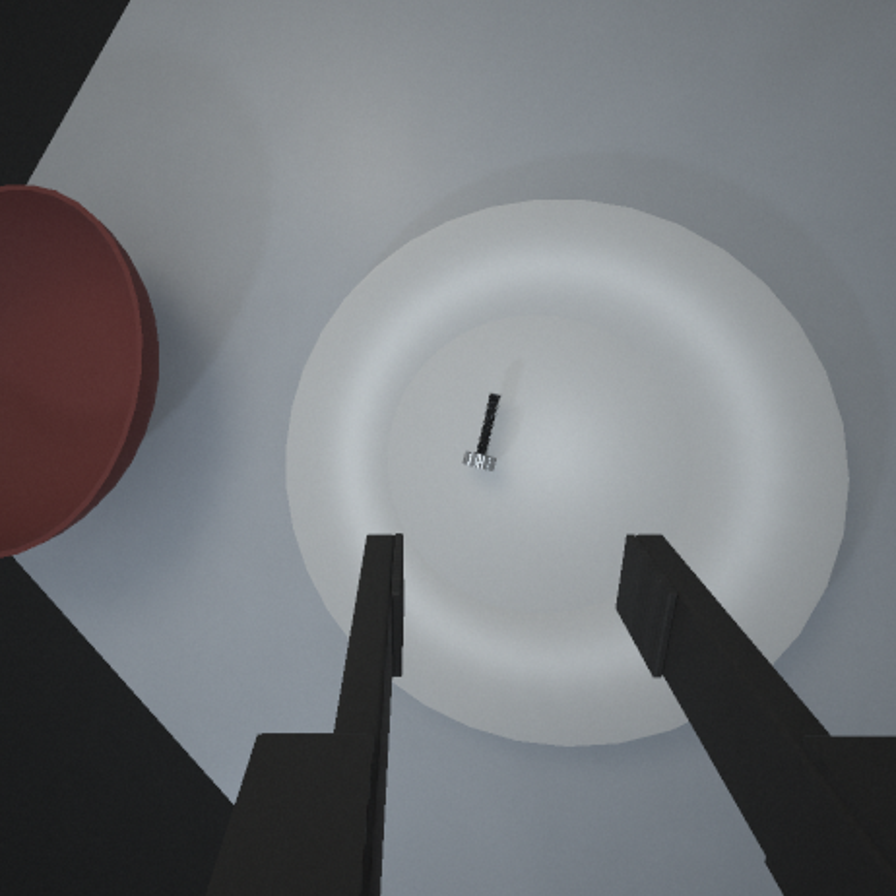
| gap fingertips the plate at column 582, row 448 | 0.102 m |
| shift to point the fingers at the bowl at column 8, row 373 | 0.282 m to the left, 0.007 m up |
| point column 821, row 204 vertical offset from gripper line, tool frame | 0.100 m up |
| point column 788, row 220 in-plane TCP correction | 0.129 m to the right, 0.094 m up |
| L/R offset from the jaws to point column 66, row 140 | 0.251 m to the left |
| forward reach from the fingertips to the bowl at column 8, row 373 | 0.192 m |
